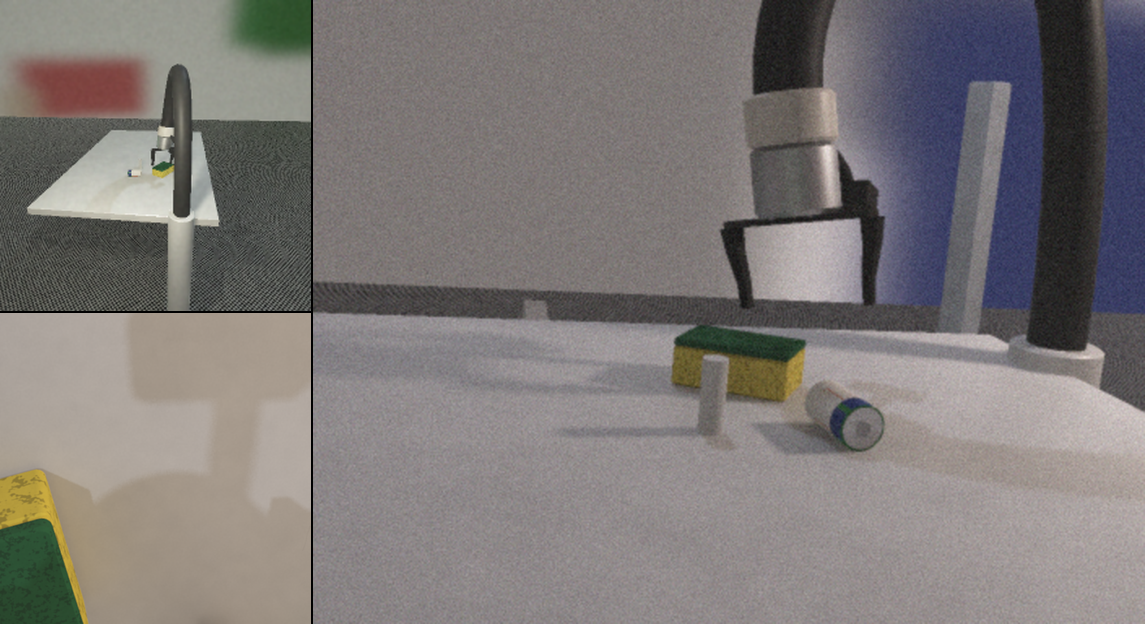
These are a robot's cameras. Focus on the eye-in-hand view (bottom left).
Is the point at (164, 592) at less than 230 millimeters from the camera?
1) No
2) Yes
2)
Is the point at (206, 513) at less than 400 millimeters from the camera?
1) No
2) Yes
2)
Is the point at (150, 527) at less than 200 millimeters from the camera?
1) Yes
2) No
1)
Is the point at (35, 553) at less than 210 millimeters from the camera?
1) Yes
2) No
1)
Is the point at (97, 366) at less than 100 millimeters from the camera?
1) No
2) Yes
1)
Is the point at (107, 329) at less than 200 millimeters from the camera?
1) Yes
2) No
1)
